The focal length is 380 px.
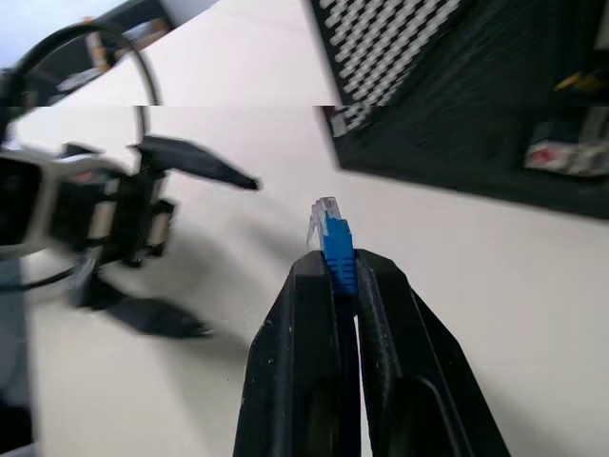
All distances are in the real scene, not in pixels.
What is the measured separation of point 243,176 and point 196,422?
0.131 m

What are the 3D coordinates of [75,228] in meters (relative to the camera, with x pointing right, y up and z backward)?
(-0.113, 0.000, -0.188)

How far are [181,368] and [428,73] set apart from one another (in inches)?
8.57

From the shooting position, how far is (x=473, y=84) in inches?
7.64

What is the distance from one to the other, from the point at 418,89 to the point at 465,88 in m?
0.026

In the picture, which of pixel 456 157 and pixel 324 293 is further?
pixel 456 157

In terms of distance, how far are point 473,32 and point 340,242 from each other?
0.481 feet

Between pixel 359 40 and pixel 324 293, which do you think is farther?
pixel 359 40

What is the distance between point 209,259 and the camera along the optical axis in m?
0.270

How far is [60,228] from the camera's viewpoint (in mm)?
188

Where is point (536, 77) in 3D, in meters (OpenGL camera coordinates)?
(0.111, 0.071, -0.175)

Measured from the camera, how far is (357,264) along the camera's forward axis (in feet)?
0.286

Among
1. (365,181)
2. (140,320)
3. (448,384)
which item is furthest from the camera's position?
(365,181)

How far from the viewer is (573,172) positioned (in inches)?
7.92

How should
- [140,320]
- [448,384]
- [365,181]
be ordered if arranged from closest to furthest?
[448,384], [140,320], [365,181]

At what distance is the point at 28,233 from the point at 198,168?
8.7 cm

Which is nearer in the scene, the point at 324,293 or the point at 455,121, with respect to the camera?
the point at 324,293

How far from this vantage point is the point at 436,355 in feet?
0.208

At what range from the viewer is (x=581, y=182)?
20.3 centimetres

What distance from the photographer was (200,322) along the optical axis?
183 millimetres

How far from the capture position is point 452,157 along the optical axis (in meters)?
0.237

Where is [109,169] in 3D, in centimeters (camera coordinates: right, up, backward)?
(-10.1, 3.1, -19.8)
